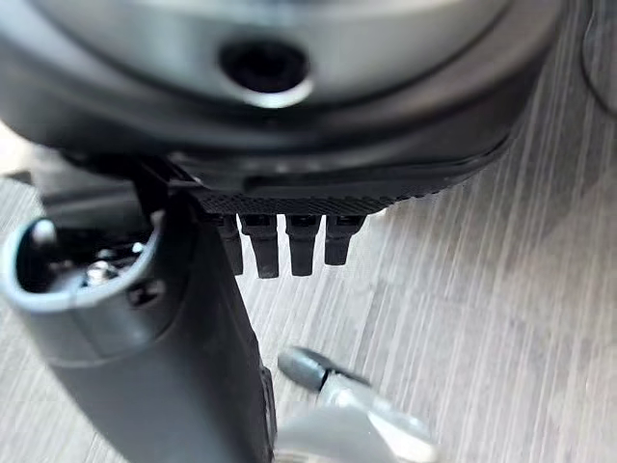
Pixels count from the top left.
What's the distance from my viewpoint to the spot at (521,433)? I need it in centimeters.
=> 51.4 cm
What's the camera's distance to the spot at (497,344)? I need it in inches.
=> 21.4 in
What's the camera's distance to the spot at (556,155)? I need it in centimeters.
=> 61.4 cm
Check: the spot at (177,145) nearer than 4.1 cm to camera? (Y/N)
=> N
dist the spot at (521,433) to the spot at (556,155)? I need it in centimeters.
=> 55.2 cm
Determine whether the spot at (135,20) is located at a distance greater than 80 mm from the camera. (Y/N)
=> N
